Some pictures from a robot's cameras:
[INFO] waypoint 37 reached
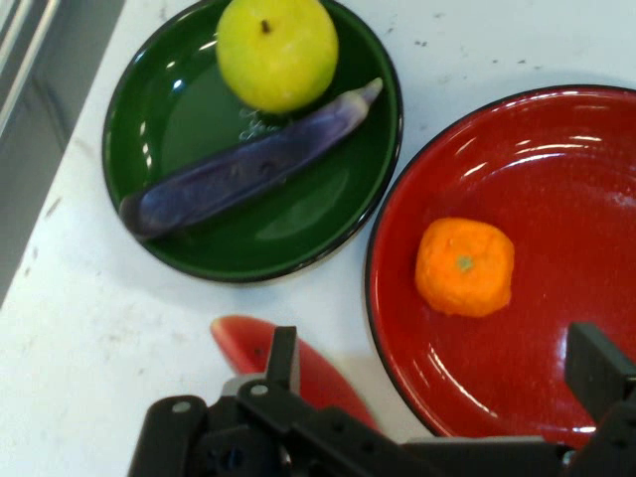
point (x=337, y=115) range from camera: 40.9 centimetres
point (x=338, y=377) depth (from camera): 39.4 centimetres
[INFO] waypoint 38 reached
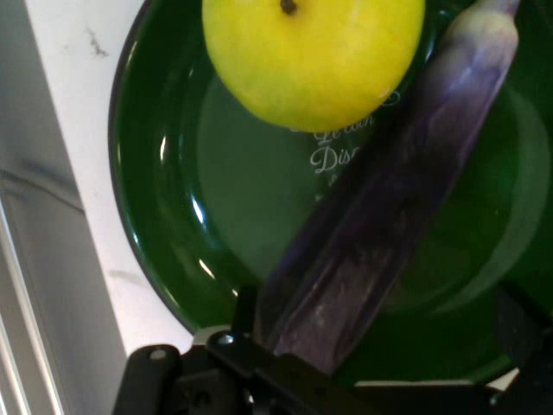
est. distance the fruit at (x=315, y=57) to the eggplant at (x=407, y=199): 7.1 centimetres
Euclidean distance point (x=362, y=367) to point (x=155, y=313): 12.8 centimetres
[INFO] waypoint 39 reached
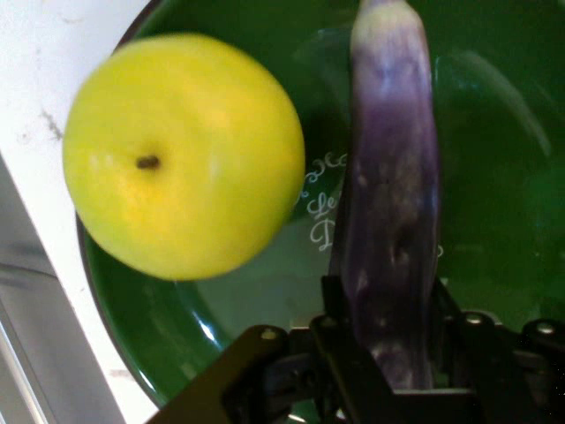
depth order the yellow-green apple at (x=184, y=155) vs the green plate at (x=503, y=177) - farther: The green plate
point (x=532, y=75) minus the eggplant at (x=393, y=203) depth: 2.4 centimetres
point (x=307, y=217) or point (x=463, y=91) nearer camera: Point (x=463, y=91)
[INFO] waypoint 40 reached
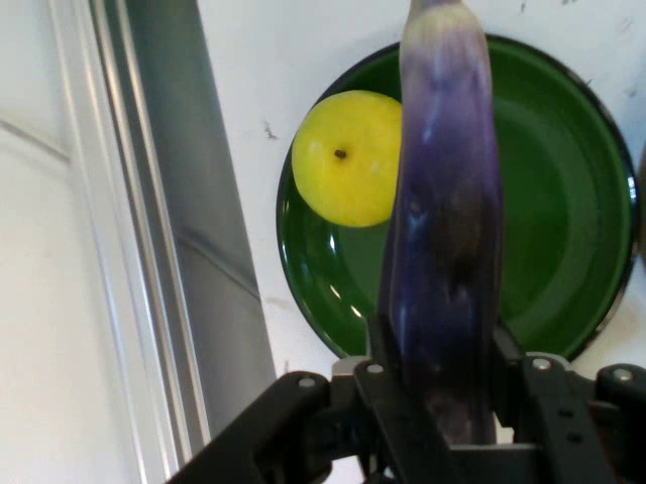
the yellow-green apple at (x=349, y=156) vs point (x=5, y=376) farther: Point (x=5, y=376)
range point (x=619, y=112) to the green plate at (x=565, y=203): 5.8 centimetres
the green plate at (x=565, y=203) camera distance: 36.2 centimetres
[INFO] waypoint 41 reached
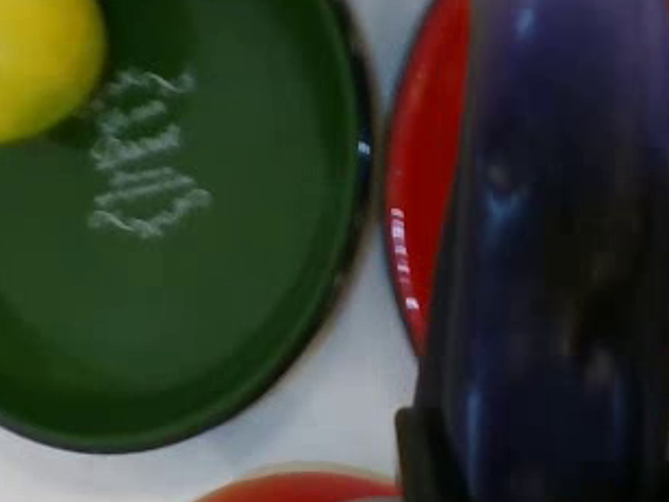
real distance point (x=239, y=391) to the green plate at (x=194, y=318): 4.8 centimetres
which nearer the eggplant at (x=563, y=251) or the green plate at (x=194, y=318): The eggplant
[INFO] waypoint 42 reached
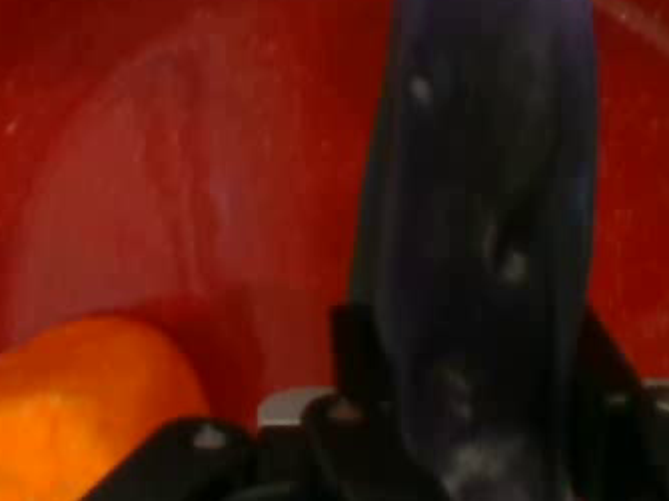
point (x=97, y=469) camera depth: 24.3 centimetres
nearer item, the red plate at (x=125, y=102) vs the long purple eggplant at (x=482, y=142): The long purple eggplant
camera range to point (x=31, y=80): 27.2 centimetres
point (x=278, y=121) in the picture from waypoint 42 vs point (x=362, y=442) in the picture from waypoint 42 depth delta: 14.3 centimetres
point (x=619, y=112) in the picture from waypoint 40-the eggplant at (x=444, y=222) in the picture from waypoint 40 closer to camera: The eggplant at (x=444, y=222) in the picture from waypoint 40
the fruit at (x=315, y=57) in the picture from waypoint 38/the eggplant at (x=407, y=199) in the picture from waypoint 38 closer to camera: The fruit
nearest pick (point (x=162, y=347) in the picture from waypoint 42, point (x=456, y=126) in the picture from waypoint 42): Point (x=456, y=126) in the picture from waypoint 42
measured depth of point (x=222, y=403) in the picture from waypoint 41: 46.1 centimetres
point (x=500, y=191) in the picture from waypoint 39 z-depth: 19.8 centimetres
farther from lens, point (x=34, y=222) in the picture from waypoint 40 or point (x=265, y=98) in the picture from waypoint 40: Point (x=34, y=222) in the picture from waypoint 40
